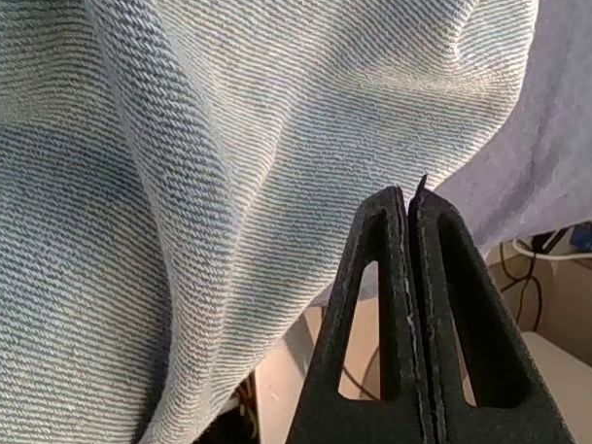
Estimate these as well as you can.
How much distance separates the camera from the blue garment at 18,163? 10.3cm
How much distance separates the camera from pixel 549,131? 23.6cm
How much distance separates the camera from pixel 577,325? 124.4cm
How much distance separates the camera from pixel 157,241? 11.6cm
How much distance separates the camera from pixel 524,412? 7.7cm
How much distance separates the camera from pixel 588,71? 23.0cm
